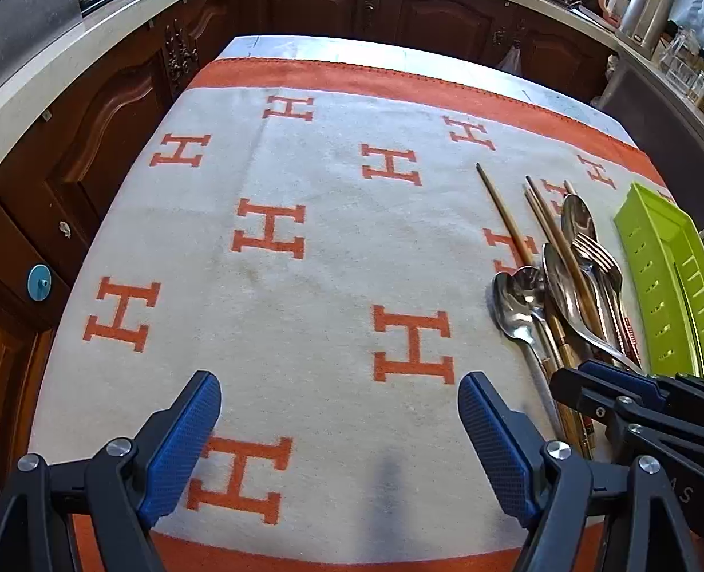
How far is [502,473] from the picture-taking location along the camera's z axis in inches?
3.13

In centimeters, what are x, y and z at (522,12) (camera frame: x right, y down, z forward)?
(47.0, -72.7, 64.4)

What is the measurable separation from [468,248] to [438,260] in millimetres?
27

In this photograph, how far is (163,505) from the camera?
0.07 m

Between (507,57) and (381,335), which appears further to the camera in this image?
(507,57)

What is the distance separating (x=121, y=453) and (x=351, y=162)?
9.64 inches

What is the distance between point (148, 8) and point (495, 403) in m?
0.54

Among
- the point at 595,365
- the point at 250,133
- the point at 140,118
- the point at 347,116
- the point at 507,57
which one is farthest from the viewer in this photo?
the point at 507,57

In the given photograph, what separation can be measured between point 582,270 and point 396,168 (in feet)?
0.56

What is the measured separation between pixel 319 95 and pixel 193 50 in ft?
1.30

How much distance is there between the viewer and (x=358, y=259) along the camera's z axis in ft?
0.71

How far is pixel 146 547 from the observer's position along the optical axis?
0.143 feet

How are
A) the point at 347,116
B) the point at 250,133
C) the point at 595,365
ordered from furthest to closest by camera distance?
the point at 347,116, the point at 250,133, the point at 595,365

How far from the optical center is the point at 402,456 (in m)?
0.16

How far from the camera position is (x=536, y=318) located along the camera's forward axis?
208 millimetres

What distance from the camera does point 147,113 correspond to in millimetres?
405

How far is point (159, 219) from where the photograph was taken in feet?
0.70

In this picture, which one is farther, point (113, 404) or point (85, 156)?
point (85, 156)

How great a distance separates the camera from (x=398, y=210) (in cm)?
24.1

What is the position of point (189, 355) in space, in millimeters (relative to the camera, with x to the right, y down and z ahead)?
(-87, 37, 172)

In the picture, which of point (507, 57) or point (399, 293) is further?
point (507, 57)

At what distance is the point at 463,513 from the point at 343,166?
9.59 inches

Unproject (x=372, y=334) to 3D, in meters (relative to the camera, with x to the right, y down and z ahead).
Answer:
(0.012, 0.027, 0.192)
